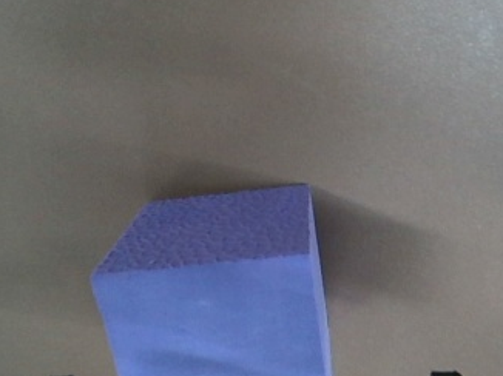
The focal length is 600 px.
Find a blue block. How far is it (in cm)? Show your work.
Pixel: (209, 288)
Endpoints: (108, 335), (324, 310)
Apparent span = √((324 - 108)² + (335 - 310)²) = 217 px
Actual span ≈ 6.0 cm
Distance = focal length × actual span / apparent span = 600 × 6.0 / 217 = 16.6 cm
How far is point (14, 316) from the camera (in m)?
0.230
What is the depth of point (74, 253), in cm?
22.2
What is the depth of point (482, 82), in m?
0.200
